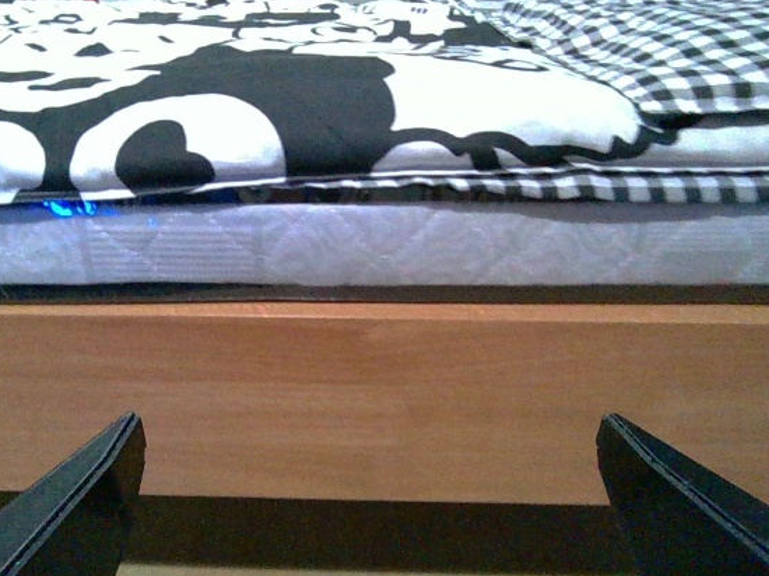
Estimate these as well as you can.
After a 0.16 m push forward along its pointing axis, is the end effector still shy of the checked bedding at (657, 38)? True or false? Don't guess: give "unknown" if it isn't shown.
True
